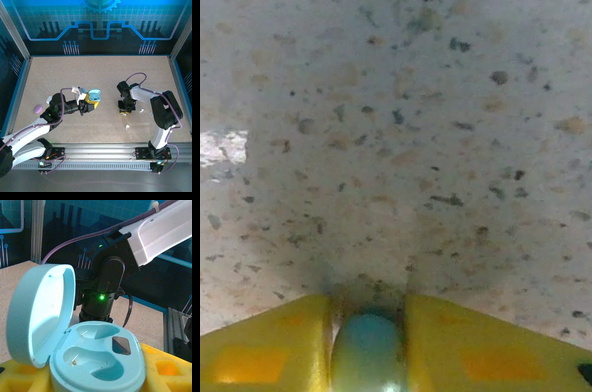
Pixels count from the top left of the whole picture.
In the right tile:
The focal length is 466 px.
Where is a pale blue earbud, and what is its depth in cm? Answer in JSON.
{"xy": [369, 369], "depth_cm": 8.4}
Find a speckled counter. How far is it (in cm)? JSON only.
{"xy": [359, 70], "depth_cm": 6.8}
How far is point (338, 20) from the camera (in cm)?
6.5
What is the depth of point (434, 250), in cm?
8.4
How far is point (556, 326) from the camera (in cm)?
9.1
